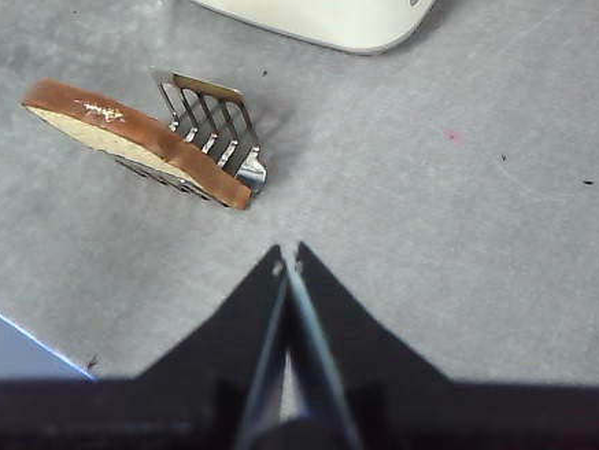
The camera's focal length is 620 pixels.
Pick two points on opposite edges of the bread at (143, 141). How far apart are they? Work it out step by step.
Physical span ≈ 16.1 cm
Edges: (29, 91), (250, 189)
Span in the image = √((250 − 29)² + (189 − 91)²) = 242 px
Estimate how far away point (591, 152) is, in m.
0.406
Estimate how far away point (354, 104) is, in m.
0.469
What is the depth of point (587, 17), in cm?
45.3
